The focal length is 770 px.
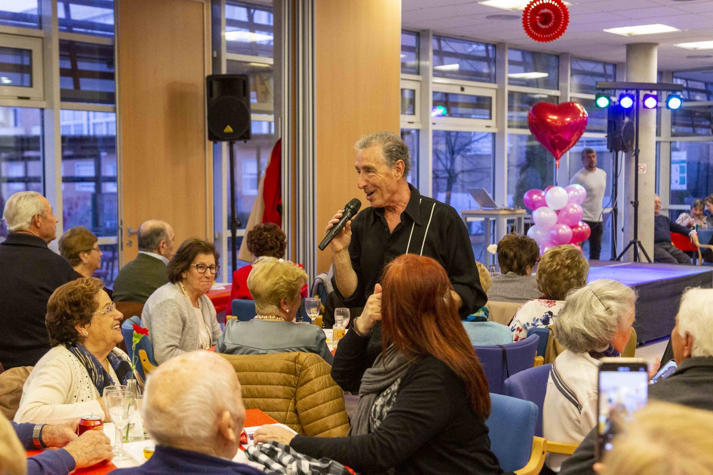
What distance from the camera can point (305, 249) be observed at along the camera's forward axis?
649cm

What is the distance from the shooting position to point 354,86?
21.9 ft

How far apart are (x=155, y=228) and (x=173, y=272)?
45.4 inches

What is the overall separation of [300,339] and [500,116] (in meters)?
9.77

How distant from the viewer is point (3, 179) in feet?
22.7

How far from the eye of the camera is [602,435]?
1.32 m

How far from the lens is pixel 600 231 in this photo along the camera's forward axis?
38.7 ft

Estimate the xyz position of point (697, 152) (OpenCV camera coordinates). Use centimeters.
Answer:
(652, -163, 1488)

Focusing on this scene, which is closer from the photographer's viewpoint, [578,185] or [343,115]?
[343,115]

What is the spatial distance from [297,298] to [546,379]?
3.56ft

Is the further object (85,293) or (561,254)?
(561,254)

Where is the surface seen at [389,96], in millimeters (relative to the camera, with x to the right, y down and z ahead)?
(301, -1282, 7027)

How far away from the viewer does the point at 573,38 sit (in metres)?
11.5

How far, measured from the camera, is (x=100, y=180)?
24.9 feet

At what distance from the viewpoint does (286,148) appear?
6.42m

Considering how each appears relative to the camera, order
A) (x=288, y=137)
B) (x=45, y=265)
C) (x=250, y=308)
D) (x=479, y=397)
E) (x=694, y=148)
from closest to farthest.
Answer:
1. (x=479, y=397)
2. (x=45, y=265)
3. (x=250, y=308)
4. (x=288, y=137)
5. (x=694, y=148)

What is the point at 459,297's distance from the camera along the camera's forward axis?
310 centimetres

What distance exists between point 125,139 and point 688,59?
10.3 m

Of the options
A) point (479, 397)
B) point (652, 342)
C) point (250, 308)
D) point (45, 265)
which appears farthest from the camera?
point (652, 342)

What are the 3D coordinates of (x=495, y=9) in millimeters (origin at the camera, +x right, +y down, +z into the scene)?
(1665, -2738, 9286)

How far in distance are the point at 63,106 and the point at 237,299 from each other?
3.46 meters

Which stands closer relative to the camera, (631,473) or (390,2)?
(631,473)

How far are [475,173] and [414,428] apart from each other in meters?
10.4
